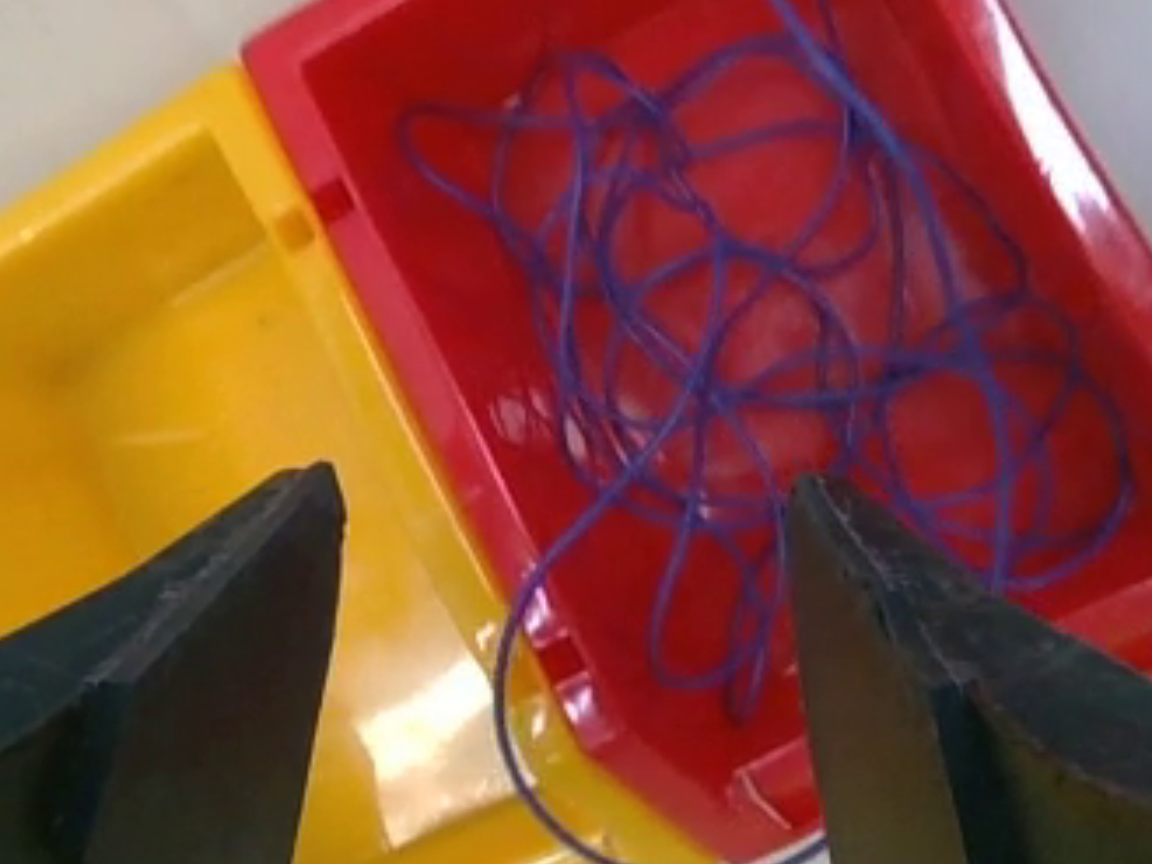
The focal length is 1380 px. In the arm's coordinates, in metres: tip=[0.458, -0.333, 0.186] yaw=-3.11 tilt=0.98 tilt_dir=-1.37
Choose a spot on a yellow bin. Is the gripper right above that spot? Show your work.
Yellow bin: at (85, 376)
Where the gripper would land: (760, 467)
Offset right in the image ≈ -0.168 m
Offset up in the image ≈ 0.022 m
Image right, in the arm's axes = (cos(yaw), sin(yaw)) = (cos(-3.11), sin(-3.11)) = (-1.000, -0.032)
Image up, in the arm's axes = (-sin(yaw), cos(yaw)) = (0.032, -1.000)
Move = offset right * image right + offset up * image up = -0.168 * (-1.000, -0.032) + 0.022 * (0.032, -1.000) = (0.169, -0.017) m
New position = tip + move = (0.458, -0.333) + (0.169, -0.017) = (0.627, -0.350) m
Distance to move = sqrt(0.169^2 + (-0.017)^2) = 0.170 m
Lined up (within 0.02 m)? 0.170 >= 0.02, so no
